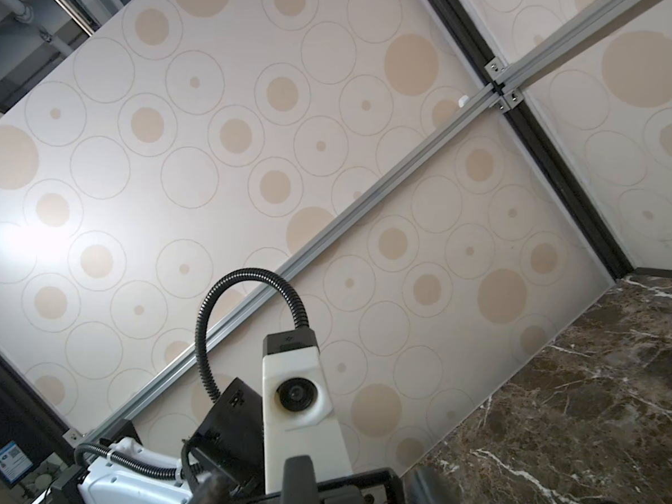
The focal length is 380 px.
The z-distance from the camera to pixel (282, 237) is 0.721 metres.
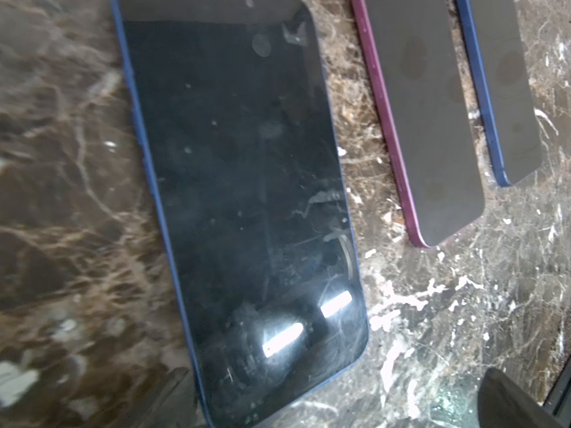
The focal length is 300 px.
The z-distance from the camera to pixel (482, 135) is 0.195 metres.
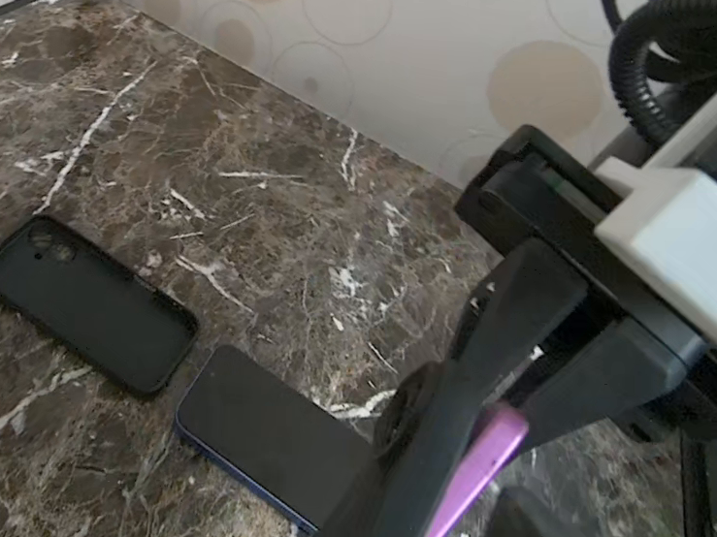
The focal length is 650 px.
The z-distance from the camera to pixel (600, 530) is 0.504 metres.
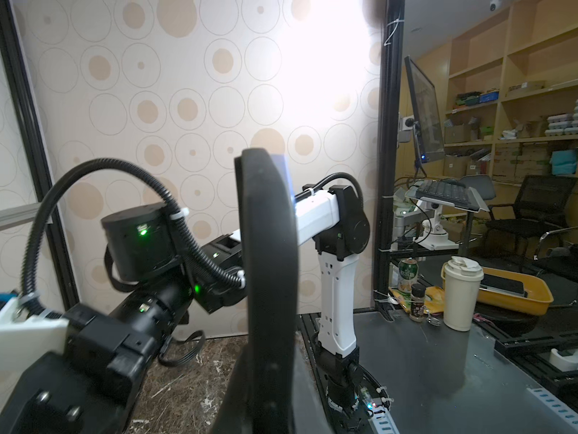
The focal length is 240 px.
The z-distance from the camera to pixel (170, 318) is 0.225 metres.
